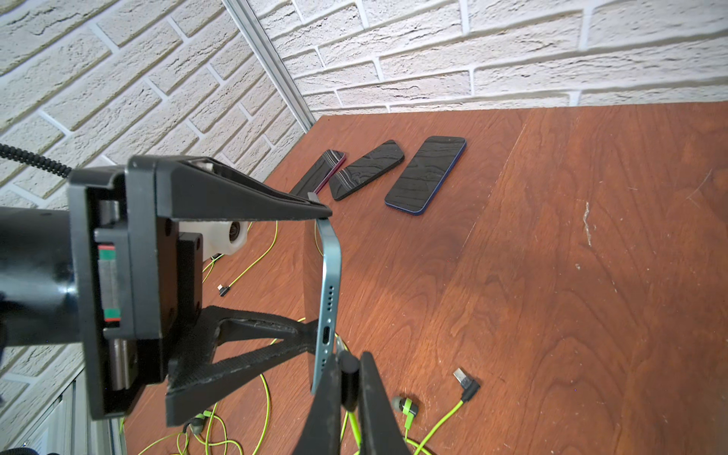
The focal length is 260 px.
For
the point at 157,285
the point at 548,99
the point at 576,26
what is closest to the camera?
the point at 157,285

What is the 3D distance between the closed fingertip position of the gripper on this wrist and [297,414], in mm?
239

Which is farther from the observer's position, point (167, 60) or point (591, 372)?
point (167, 60)

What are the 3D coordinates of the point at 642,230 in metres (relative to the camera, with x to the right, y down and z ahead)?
(0.267, 0.006, 0.234)

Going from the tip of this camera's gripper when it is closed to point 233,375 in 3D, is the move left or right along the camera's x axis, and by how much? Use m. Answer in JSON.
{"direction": "left", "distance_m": 0.061}

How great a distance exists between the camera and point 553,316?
0.227m

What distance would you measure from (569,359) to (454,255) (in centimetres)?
12.9

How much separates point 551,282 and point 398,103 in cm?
42.5

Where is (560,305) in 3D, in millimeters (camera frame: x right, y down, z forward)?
(188, 68, 229)

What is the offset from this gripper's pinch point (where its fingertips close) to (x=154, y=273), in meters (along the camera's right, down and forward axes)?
(-0.080, -0.032, 0.008)

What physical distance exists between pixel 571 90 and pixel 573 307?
0.285 metres

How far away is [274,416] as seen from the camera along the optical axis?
28.7cm

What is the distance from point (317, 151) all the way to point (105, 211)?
534 mm

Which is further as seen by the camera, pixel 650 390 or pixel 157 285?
pixel 650 390

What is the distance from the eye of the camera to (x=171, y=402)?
0.117m

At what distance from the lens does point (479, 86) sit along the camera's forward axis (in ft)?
1.367

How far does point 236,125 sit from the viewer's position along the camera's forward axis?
629 millimetres

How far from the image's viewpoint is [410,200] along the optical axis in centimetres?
37.7

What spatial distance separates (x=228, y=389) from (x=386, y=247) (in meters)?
0.255

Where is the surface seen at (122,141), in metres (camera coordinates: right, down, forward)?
(-0.439, -0.147, 0.491)

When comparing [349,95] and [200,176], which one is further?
[349,95]

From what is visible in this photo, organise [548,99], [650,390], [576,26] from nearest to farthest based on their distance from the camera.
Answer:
[650,390]
[576,26]
[548,99]

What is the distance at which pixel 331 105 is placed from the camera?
2.223 feet

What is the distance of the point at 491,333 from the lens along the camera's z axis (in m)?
0.241

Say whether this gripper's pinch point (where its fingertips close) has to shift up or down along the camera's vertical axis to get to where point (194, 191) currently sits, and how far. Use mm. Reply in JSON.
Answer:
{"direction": "up", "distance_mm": 63}

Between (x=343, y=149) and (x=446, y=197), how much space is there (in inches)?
11.01

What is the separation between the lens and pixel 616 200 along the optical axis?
25.9 cm
